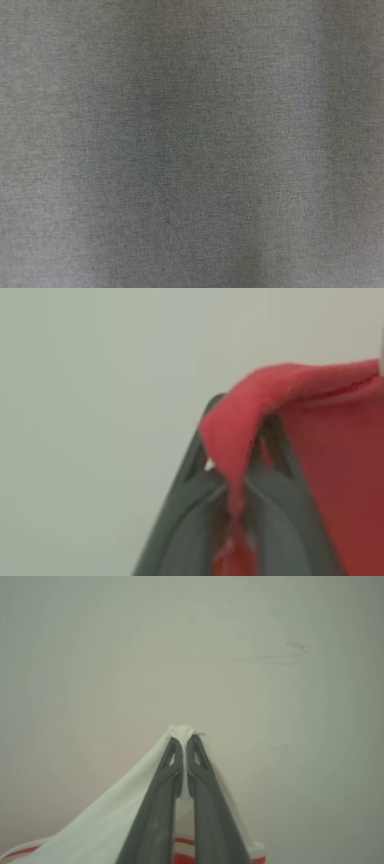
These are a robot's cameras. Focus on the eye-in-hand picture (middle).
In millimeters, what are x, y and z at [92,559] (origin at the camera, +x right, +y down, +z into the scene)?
(-54, 70, 273)

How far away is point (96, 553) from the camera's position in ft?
0.895

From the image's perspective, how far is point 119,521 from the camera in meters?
0.273

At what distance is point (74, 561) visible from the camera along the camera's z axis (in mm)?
271

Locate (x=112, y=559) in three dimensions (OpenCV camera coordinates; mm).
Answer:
(-43, 71, 274)

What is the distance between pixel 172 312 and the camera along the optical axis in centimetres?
36.9

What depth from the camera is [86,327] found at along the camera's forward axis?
35.8 cm

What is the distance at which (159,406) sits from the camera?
0.275m

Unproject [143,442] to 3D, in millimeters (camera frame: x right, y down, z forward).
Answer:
(-27, 5, 274)

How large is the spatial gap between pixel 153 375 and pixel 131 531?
0.315ft

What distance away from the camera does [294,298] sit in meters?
0.395

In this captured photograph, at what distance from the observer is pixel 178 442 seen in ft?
0.903

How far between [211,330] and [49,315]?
12.2 centimetres

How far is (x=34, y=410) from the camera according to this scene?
26.5cm
